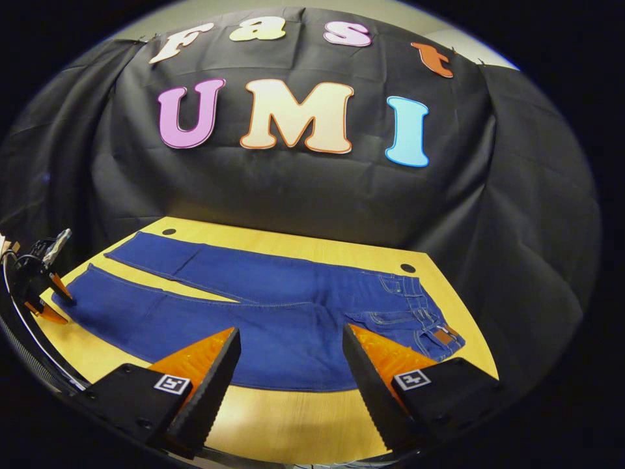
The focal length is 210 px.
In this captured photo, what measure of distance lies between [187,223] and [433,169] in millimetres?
939

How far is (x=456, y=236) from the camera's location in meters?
0.77

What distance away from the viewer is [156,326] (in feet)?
0.83

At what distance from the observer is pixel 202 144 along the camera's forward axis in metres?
0.56

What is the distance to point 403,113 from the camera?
556mm

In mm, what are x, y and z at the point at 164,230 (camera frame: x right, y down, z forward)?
(-508, -18, 589)

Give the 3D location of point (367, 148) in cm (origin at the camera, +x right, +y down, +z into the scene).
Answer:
(18.5, -31.7, 61.2)

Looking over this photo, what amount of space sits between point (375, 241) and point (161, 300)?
0.71 m

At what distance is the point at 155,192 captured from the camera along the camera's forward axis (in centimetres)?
61.4

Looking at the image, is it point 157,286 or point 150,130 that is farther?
point 150,130

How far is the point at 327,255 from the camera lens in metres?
0.65

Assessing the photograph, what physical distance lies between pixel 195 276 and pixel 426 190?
798 millimetres

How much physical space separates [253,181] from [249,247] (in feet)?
0.82

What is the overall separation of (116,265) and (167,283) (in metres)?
0.20

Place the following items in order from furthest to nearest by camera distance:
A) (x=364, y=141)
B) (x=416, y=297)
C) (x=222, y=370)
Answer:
(x=364, y=141) > (x=416, y=297) > (x=222, y=370)

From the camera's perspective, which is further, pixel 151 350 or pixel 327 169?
pixel 327 169

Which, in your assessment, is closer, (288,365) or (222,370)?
(222,370)

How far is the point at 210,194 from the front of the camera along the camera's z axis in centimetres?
66.2

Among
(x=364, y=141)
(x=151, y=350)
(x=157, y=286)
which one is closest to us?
(x=151, y=350)

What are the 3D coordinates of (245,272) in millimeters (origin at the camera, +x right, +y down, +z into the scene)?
(-153, 100, 459)

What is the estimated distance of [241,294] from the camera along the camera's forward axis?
38.8 centimetres

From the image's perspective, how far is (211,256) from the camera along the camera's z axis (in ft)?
1.62

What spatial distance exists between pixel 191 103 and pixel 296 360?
824mm
